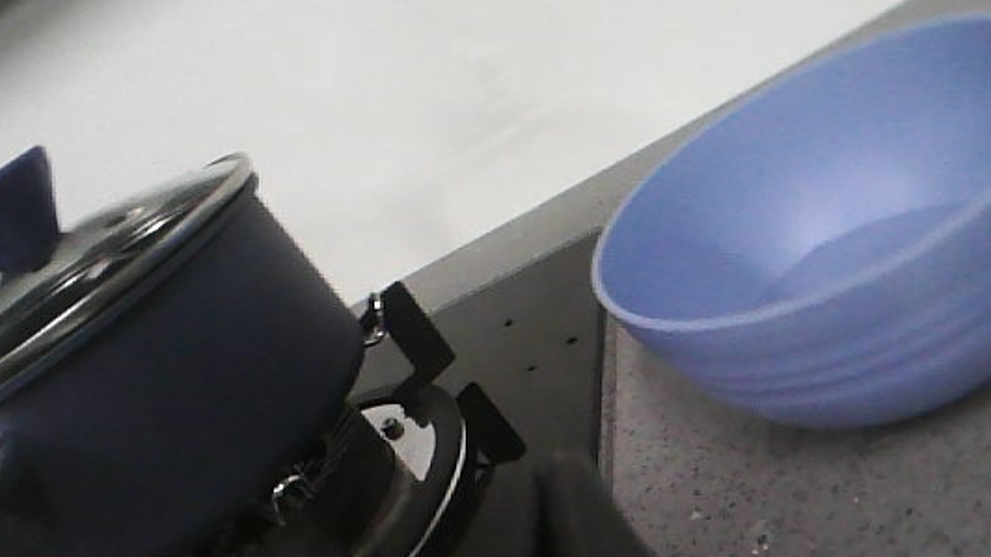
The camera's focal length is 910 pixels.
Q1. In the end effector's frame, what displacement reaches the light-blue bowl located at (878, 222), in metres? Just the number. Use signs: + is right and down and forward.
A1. 0.12, 0.03, 0.22

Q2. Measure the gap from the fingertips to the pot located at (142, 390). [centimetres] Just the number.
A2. 22

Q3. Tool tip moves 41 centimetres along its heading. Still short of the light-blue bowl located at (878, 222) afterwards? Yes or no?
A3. No

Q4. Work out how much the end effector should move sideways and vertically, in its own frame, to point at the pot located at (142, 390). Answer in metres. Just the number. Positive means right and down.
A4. -0.13, 0.07

